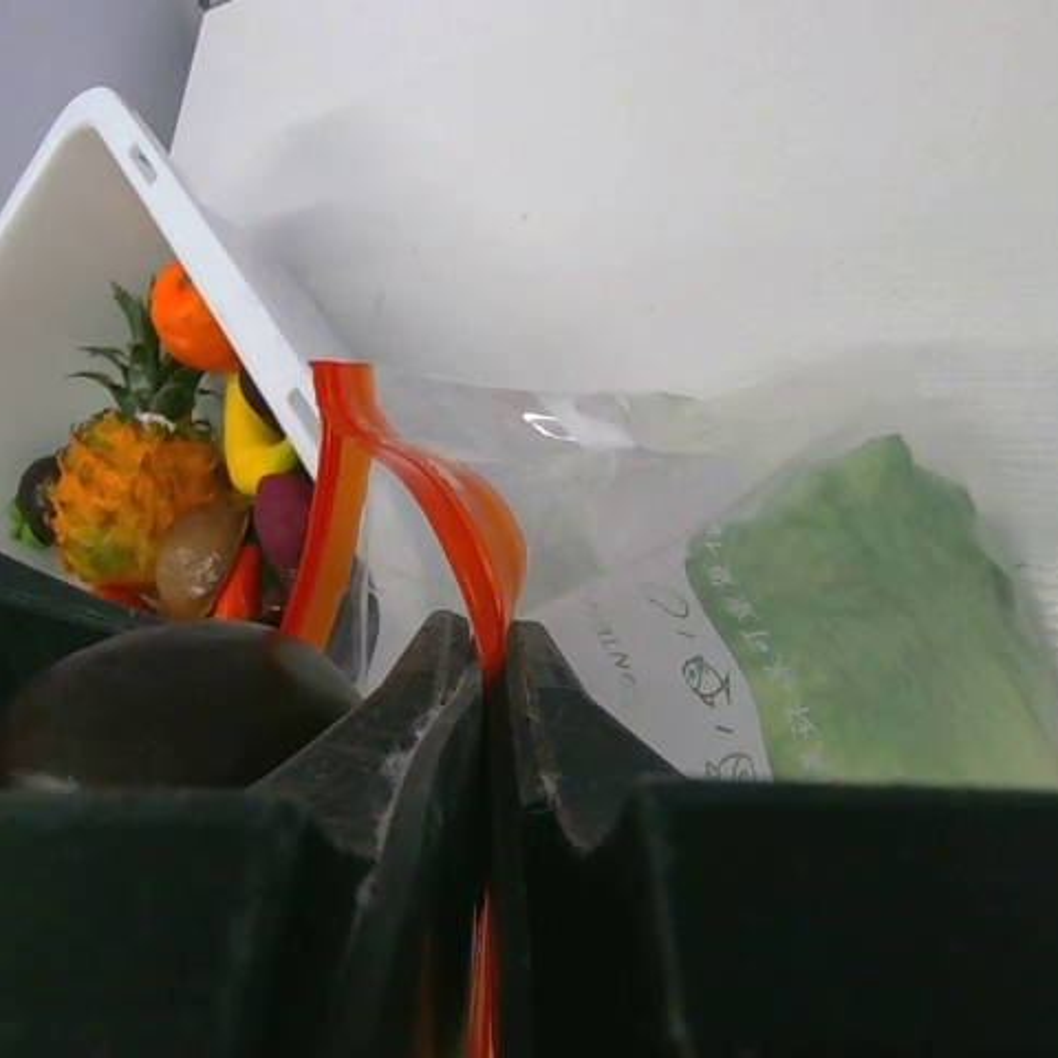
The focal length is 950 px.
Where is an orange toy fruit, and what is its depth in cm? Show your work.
Pixel: (188, 329)
Edges: (157, 280), (213, 372)
Apparent size = √((213 - 157)² + (372 - 280)²) = 108 px
Actual size ≈ 6.0 cm
Depth = focal length × actual size / apparent size = 950 × 6.0 / 108 = 52.8 cm
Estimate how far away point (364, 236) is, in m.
0.571
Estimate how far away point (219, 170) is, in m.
0.681
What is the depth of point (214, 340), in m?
0.519
